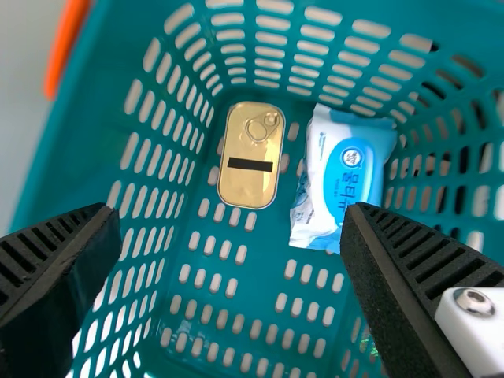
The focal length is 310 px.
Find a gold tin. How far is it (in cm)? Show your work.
Pixel: (250, 154)
Edge pixels: (243, 207), (259, 102)
Size in the image = sqrt((259 - 243)^2 + (207 - 102)^2) = 106 px
Physical size: about 10.2 cm
Distance = focal length * physical size / size in the image = 310 * 10.2 / 106 = 29.8 cm
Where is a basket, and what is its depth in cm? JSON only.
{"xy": [79, 134], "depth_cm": 15.3}
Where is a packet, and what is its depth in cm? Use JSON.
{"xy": [342, 177], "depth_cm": 28.5}
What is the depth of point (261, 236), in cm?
33.9
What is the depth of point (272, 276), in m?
0.336
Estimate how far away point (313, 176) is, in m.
0.291
